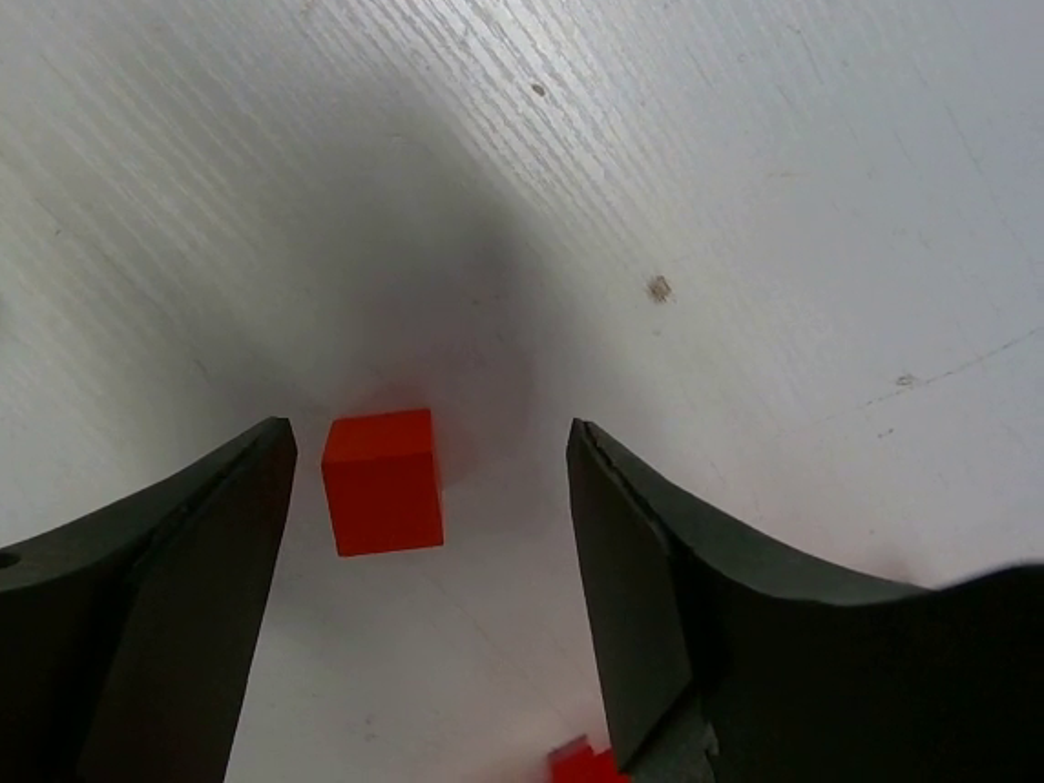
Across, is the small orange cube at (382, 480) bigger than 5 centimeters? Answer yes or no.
no
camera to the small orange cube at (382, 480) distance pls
15.8 centimeters
